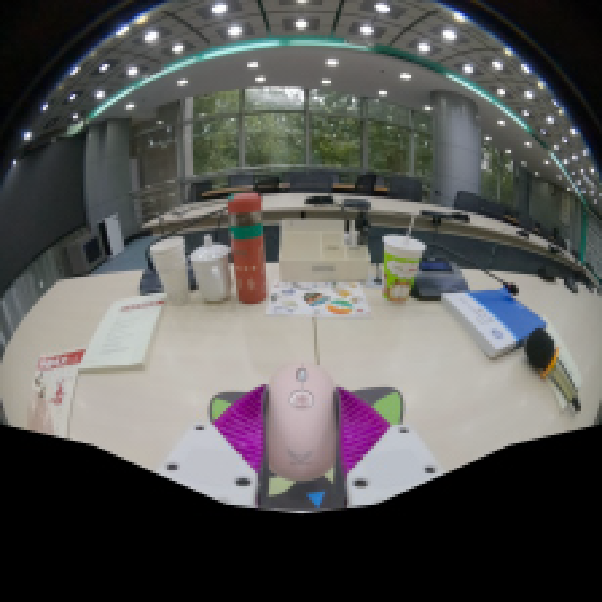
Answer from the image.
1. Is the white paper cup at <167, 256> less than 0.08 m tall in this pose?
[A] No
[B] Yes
A
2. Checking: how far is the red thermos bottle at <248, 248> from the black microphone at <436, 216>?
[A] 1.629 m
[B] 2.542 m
A
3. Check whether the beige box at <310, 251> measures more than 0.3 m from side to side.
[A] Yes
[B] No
B
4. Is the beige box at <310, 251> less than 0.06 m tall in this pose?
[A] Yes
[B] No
B
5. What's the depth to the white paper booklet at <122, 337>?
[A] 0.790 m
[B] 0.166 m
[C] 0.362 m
C
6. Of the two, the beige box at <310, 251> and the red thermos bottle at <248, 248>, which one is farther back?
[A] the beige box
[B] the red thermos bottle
A
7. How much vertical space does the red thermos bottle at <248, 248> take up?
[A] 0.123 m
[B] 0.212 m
B
